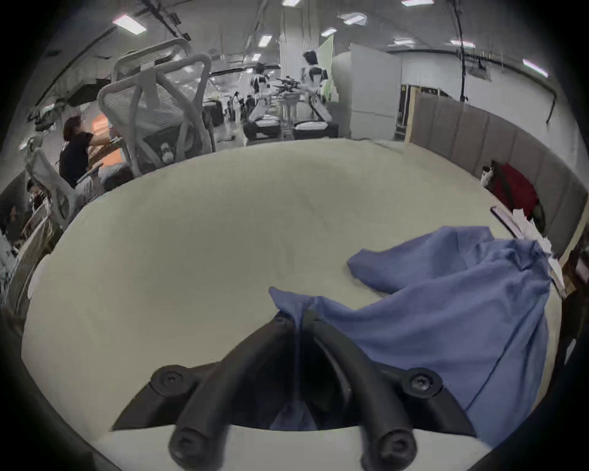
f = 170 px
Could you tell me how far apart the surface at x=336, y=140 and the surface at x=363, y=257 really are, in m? It's about 0.699 meters.
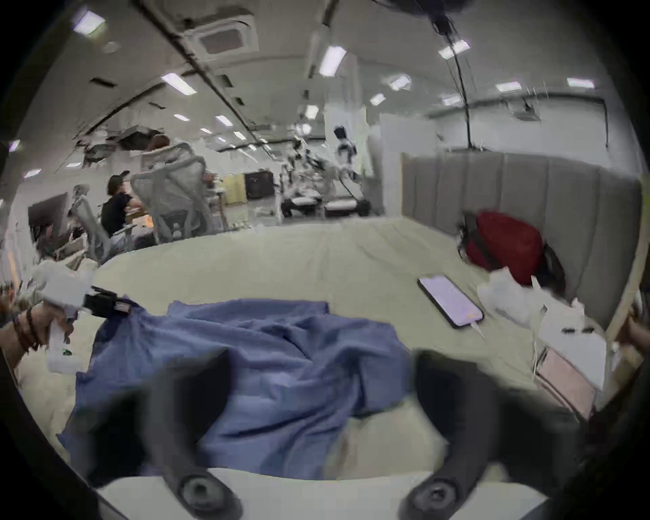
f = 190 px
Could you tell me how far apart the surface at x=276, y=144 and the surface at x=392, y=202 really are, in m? It's about 5.653 meters.
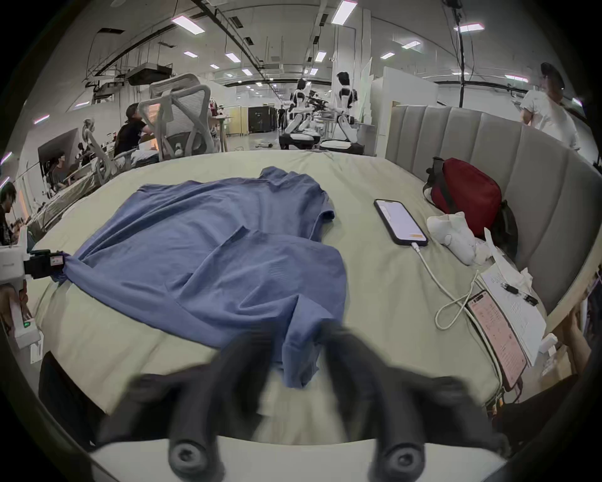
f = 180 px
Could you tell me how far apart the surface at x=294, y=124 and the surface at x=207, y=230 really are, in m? It's about 3.651 meters.
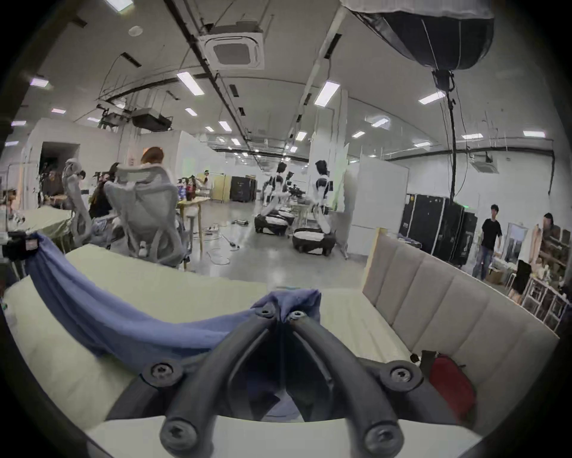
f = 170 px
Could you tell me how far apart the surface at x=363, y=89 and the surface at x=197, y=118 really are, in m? It's about 6.546 meters.
